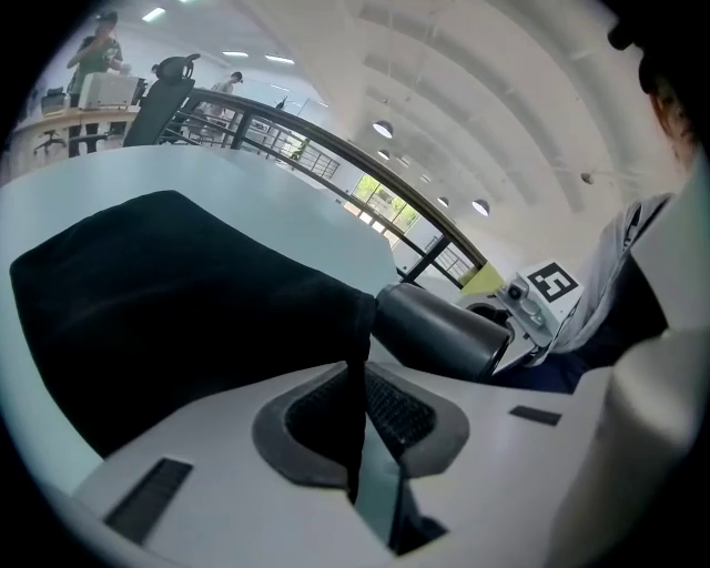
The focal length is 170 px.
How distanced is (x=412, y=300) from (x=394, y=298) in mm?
16

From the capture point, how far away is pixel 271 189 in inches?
15.47

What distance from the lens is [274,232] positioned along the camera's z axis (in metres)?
0.26

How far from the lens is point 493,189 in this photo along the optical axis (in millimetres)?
3438

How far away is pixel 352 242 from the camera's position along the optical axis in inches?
17.35

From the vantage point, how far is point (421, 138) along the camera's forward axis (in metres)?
3.89

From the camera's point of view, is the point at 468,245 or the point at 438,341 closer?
the point at 438,341

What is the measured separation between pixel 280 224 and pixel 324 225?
0.474ft

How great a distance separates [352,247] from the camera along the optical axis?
0.41m

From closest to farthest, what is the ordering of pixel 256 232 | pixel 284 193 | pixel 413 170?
pixel 256 232 < pixel 284 193 < pixel 413 170

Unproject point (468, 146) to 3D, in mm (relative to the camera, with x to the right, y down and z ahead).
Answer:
(2790, -3363, 2957)

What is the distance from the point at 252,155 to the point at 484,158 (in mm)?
4916

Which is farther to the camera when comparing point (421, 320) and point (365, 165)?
point (365, 165)

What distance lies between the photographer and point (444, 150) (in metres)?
3.70

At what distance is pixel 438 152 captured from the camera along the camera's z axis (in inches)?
155.31

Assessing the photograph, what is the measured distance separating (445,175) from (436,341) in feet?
21.51

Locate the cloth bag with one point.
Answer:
(166, 288)

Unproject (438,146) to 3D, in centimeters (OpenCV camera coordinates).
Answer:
(240.5, -394.1, 373.7)

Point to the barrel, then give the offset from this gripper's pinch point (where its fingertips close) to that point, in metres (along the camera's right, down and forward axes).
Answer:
(437, 332), offset (0.050, -0.019, -0.001)
